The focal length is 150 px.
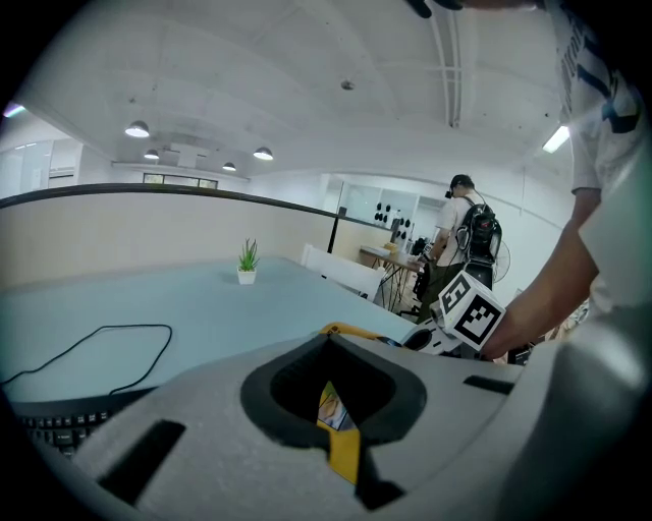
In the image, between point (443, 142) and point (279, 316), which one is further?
point (443, 142)

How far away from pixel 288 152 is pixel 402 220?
14.682 feet

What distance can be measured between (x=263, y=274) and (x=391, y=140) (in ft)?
12.817

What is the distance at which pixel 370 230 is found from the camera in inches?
66.85

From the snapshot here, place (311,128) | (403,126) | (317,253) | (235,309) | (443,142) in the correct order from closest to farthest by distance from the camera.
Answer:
(235,309) < (317,253) < (443,142) < (403,126) < (311,128)

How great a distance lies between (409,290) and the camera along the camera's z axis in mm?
2689

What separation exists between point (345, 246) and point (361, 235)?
29.9 centimetres

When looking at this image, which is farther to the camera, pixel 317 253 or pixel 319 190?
pixel 319 190

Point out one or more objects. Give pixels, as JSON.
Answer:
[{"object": "white ceiling", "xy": [305, 81]}]

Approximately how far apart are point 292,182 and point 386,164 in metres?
3.232

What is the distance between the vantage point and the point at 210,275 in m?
0.419

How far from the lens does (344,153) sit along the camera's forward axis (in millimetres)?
3468

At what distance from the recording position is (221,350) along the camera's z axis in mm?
210

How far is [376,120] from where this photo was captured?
2822mm

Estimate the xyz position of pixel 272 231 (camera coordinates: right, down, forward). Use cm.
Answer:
(-26.0, -12.7, 71.8)

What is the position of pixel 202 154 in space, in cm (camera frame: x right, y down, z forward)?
(-468.1, -393.4, 417.1)

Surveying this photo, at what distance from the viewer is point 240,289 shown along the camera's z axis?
0.401m

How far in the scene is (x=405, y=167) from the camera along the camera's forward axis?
2765mm
